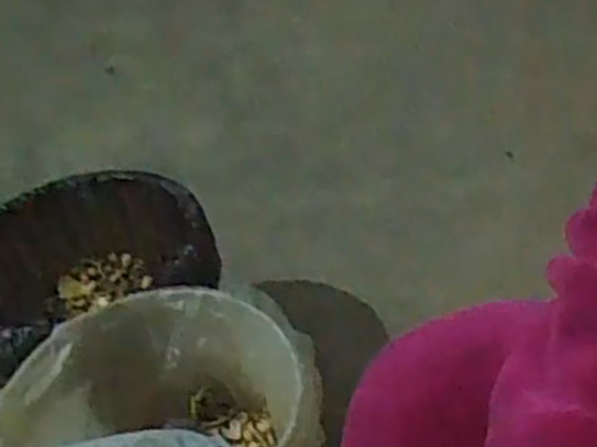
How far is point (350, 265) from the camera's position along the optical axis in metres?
1.170

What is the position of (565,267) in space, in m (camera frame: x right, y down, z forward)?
(0.104, 0.017, 0.331)

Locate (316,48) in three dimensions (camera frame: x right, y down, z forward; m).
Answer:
(0.036, -0.292, 1.550)

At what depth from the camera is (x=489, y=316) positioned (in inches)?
15.41

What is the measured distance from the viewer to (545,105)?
1.441 m

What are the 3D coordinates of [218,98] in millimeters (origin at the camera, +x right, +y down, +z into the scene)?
(-124, -196, 1465)

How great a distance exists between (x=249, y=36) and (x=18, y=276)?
73.5 centimetres

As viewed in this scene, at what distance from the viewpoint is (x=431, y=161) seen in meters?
1.349

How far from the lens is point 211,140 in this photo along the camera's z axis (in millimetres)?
1365

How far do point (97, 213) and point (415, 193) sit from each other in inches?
18.75

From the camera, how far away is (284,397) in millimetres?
803

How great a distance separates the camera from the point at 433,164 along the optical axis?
1349mm

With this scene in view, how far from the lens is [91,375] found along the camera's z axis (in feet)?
2.664

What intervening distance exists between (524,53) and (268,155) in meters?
0.561

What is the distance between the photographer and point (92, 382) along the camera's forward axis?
2.675ft

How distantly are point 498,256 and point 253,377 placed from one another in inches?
19.94
